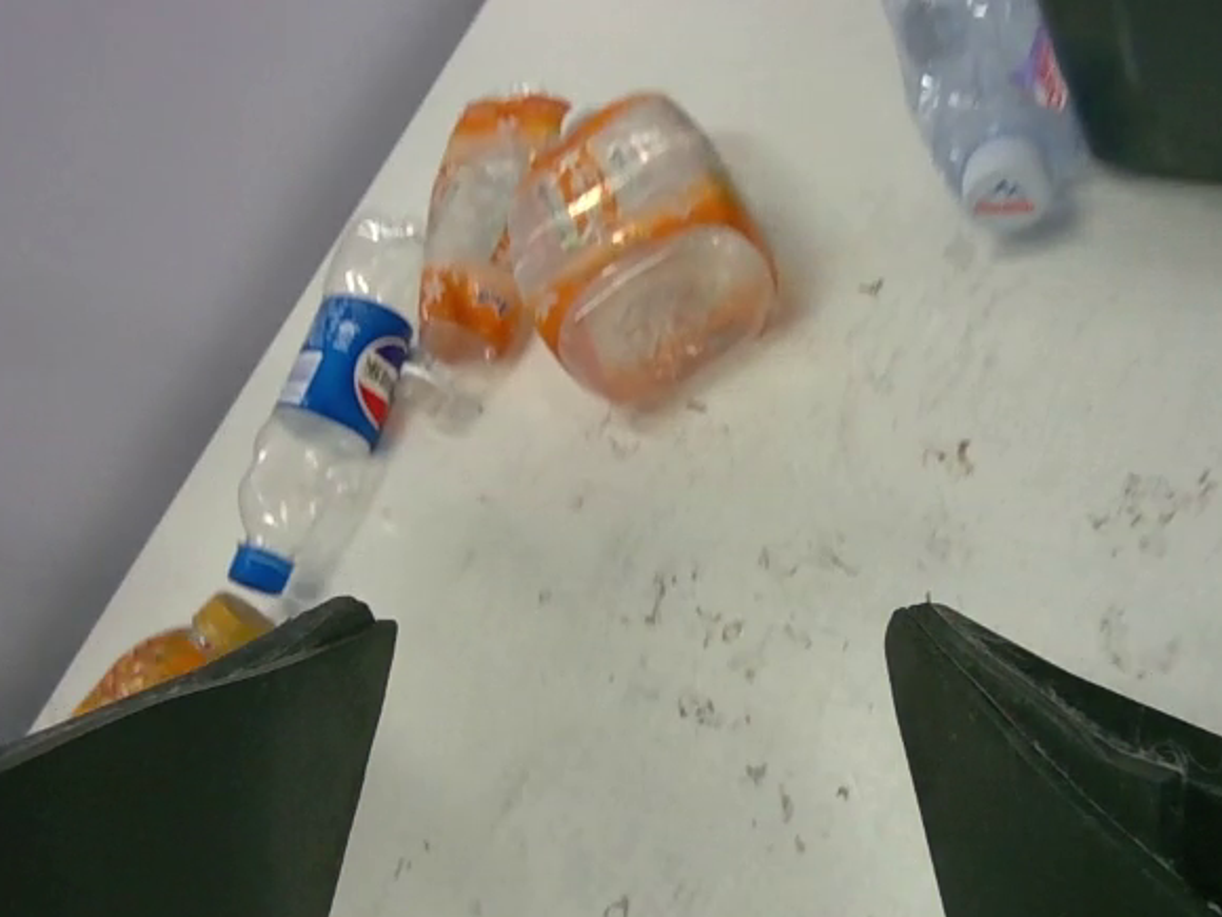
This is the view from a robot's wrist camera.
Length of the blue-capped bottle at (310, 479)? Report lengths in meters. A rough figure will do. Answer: around 0.23 m
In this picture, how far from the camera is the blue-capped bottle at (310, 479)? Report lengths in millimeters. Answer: around 516 mm
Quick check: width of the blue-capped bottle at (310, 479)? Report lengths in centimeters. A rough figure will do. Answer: around 6 cm
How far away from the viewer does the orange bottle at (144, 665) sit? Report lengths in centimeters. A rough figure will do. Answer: around 46 cm
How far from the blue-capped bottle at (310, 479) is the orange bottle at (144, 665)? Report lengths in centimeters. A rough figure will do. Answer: around 13 cm
